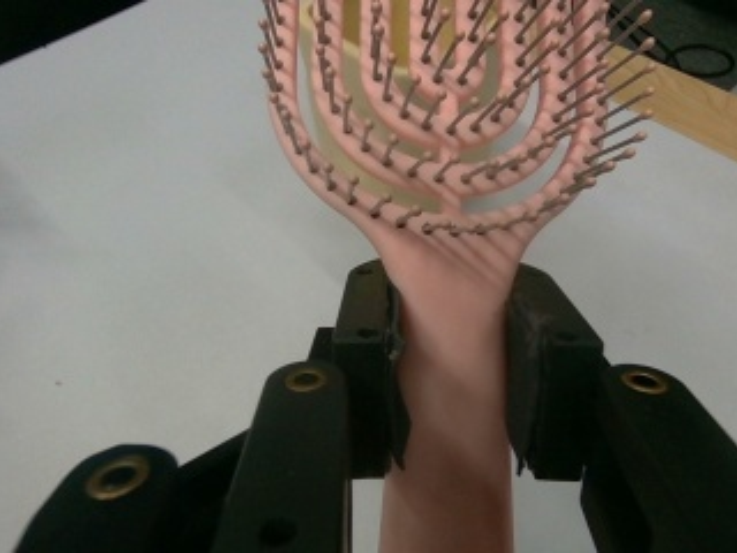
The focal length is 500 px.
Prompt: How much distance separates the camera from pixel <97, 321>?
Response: 0.281 m

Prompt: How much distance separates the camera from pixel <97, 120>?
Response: 0.374 m

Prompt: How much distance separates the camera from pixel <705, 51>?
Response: 1.352 m

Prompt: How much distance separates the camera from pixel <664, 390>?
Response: 0.067 m

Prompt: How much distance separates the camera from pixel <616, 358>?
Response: 0.247 m

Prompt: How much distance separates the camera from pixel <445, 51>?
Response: 0.082 m

